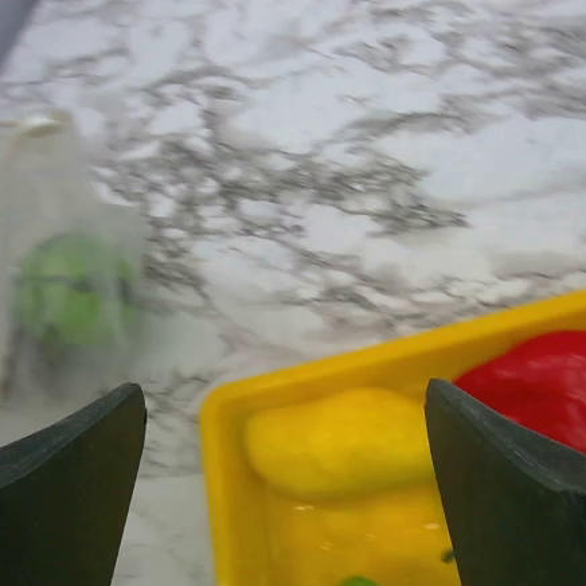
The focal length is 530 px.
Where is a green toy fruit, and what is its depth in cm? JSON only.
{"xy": [75, 282], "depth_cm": 34.4}
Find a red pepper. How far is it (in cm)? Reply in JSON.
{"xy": [553, 383], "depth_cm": 25.8}
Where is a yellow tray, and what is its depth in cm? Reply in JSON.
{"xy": [403, 363], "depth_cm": 29.5}
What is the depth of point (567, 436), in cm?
25.0
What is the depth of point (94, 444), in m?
0.114
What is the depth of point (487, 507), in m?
0.100
